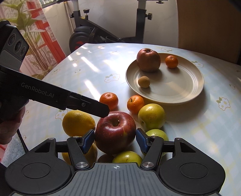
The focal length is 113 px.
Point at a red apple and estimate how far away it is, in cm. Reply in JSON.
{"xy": [115, 133], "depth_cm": 12.3}
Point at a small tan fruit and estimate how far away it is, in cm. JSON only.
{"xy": [144, 81], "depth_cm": 23.6}
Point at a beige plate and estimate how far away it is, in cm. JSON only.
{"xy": [180, 90], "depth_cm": 22.2}
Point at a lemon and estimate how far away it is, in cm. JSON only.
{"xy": [78, 123], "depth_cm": 17.9}
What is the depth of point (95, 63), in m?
0.390
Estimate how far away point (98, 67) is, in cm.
36.5
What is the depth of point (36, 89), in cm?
9.3
